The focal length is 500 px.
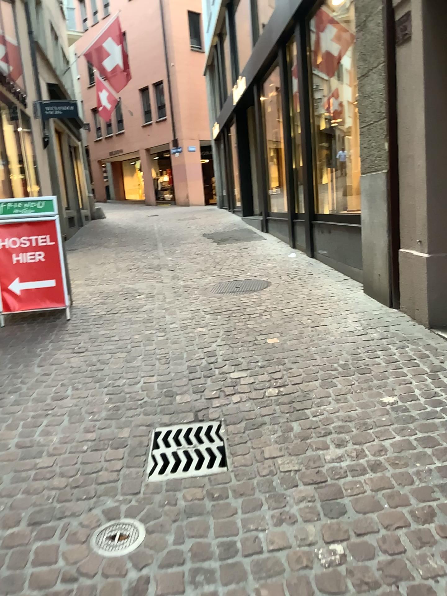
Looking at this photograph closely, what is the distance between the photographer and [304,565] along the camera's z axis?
1.63m

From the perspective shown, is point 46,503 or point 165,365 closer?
point 46,503

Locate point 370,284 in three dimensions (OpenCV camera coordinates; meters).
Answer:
(1.37, -0.07, 4.60)

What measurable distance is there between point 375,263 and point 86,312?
281 cm

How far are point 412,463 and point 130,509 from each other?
1.18 meters

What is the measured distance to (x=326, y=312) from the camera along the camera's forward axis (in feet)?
14.0

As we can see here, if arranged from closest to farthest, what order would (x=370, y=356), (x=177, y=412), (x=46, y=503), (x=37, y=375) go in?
1. (x=46, y=503)
2. (x=177, y=412)
3. (x=370, y=356)
4. (x=37, y=375)

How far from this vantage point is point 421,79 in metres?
3.34

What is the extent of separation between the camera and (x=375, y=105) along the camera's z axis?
13.6 ft

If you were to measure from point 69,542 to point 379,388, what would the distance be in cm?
178

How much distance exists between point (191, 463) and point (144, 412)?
625mm

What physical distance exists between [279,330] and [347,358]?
78 centimetres

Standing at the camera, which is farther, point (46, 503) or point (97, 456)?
point (97, 456)

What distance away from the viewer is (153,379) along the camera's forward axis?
3273mm

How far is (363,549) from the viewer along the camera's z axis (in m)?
1.67

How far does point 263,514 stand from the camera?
1.89 meters

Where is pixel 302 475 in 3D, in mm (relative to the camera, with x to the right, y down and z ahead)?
(339, 776, 2102)

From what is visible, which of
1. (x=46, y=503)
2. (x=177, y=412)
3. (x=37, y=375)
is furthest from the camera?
(x=37, y=375)

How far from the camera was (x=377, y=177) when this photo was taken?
4312 millimetres

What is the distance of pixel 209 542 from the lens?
1772 mm

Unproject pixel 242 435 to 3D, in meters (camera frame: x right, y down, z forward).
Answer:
(0.10, 0.73, 2.51)

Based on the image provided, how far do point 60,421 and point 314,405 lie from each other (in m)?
1.42
